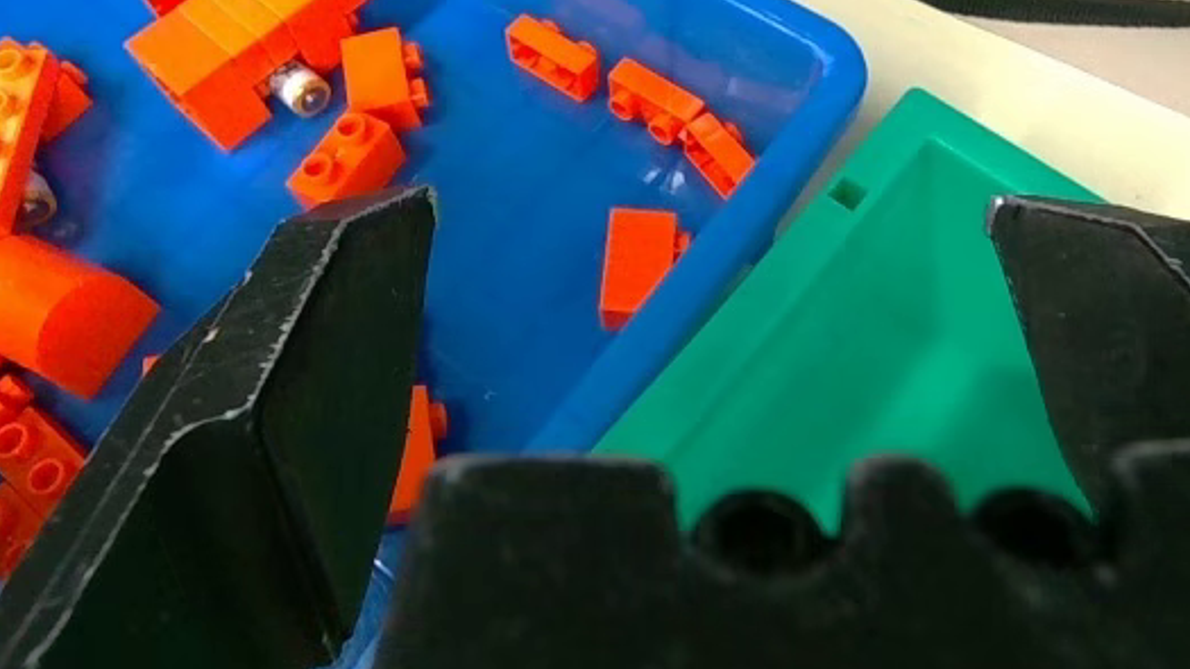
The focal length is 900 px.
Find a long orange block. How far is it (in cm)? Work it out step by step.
Position in the image: (26, 300)
Edge pixels: (11, 361), (60, 251)
Size in pixels = √((60 - 11)² + (361 - 251)²) = 120 px
Actual size ≈ 2.8 cm
Depth = focal length · actual size / size in pixels = 900 · 2.8 / 120 = 21.0 cm
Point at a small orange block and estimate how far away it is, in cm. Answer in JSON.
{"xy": [647, 243], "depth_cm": 22.8}
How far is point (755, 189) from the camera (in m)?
0.192
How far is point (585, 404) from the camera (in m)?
0.164
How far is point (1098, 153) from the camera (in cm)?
25.9
